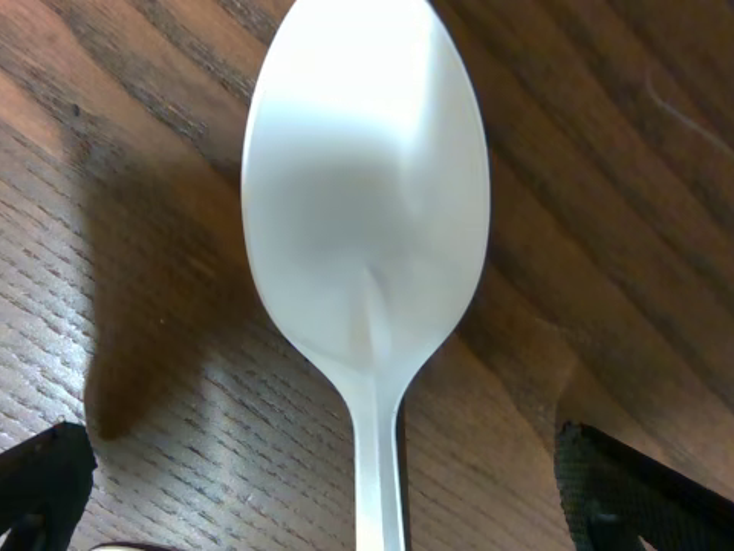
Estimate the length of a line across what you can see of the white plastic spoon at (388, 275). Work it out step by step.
Actual size ≈ 3.7 cm
Edges: (253, 275), (480, 275)
Size in pixels = 480 − 253 = 227 px
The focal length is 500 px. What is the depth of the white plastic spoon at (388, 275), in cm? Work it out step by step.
Depth = focal length × actual size ÷ size in pixels = 500 × 3.7 ÷ 227 = 8.1 cm
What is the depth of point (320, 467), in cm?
10.3
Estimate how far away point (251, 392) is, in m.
0.098
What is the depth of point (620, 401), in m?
0.098
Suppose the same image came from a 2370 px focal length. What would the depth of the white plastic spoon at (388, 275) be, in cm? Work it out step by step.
Depth = focal length × actual size ÷ size in pixels = 2370 × 3.7 ÷ 227 = 38.6 cm
